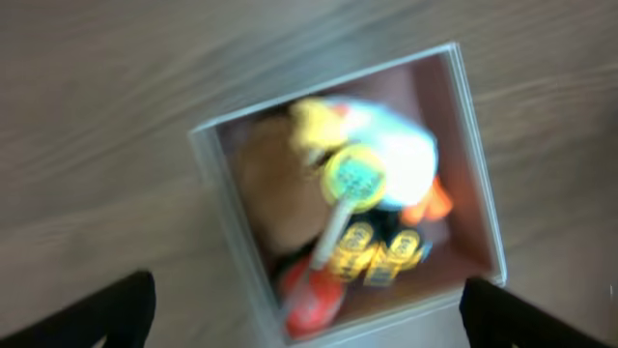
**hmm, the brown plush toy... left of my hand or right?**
left

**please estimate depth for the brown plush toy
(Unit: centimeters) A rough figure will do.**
24 centimeters

